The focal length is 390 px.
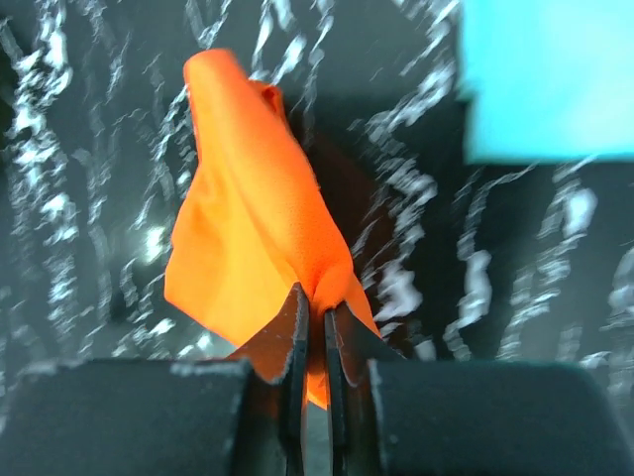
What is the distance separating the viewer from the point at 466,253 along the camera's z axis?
27.4 cm

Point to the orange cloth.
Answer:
[260, 223]

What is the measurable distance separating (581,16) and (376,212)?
0.171m

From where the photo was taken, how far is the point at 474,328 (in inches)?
10.93

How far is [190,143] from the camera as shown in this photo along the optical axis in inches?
12.40

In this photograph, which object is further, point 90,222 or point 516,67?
point 90,222

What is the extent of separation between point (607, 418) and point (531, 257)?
263 millimetres

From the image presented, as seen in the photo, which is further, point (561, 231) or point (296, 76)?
point (296, 76)

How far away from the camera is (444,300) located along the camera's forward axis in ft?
0.920

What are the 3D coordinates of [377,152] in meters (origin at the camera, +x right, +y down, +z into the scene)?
(0.041, -0.065, 0.281)

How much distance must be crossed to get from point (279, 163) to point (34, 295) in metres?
0.341

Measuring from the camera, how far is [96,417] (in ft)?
0.101

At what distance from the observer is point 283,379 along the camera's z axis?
0.066m

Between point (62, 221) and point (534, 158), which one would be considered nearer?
point (534, 158)

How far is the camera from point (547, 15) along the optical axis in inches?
9.25

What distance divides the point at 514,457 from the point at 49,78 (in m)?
0.436

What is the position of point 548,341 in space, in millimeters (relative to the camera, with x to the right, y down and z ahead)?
(158, 69, 267)

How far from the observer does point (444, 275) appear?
0.279 m
